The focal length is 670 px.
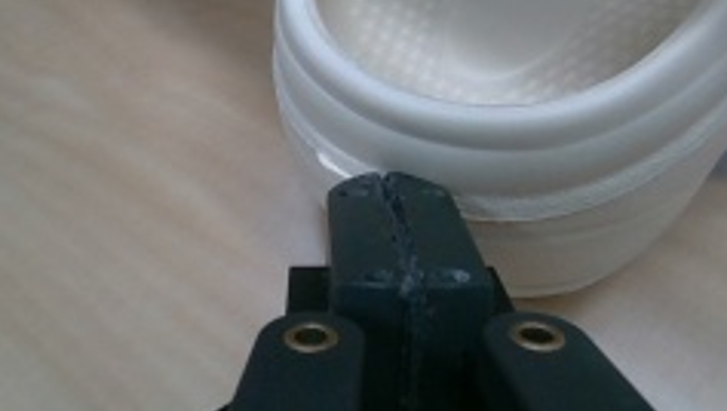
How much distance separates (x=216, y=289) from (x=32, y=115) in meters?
0.083

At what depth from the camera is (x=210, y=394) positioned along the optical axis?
0.144 m

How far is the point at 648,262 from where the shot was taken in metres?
0.148

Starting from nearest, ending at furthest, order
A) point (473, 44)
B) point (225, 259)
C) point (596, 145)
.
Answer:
point (596, 145)
point (473, 44)
point (225, 259)

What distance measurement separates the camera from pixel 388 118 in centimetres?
9.8

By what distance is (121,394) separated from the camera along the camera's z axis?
5.72 inches

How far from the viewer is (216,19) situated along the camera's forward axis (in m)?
0.198

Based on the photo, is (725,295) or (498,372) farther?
(725,295)

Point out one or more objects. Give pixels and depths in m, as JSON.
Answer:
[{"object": "beige slipper", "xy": [538, 26], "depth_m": 0.129}]

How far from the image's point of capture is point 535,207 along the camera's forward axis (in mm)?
100

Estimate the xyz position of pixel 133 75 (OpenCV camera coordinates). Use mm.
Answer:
(-67, -38, 190)

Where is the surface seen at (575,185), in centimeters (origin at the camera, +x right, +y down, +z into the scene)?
(3.0, -0.3, 9.8)

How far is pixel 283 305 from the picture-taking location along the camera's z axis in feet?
0.497

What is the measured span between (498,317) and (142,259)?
108 millimetres

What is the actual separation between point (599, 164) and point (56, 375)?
0.409 ft

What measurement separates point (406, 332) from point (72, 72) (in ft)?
0.512

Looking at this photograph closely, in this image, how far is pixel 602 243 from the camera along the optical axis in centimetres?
11.2

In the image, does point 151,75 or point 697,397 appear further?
point 151,75
